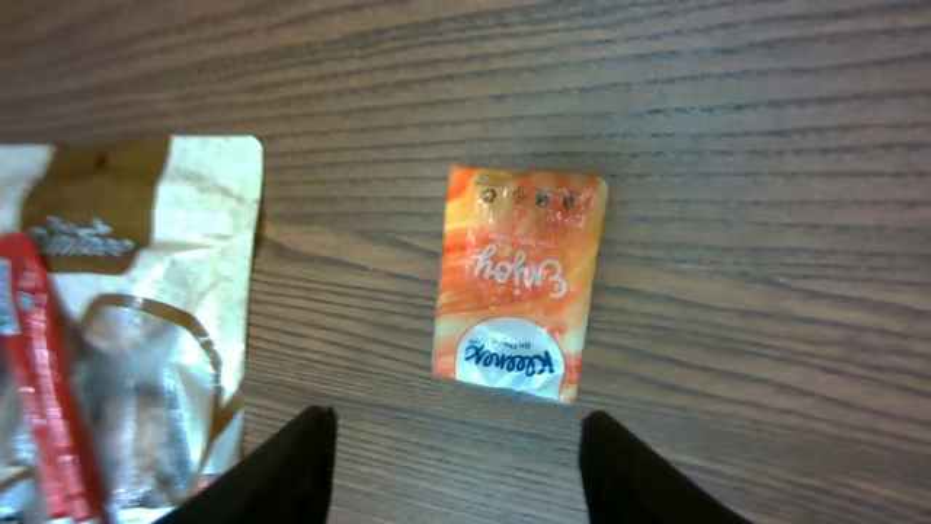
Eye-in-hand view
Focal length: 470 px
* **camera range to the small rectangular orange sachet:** 15.2 cm
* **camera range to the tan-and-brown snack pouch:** 20.1 cm
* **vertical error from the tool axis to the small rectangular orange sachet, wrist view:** Up 2.0 cm
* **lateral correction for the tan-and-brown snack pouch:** Left
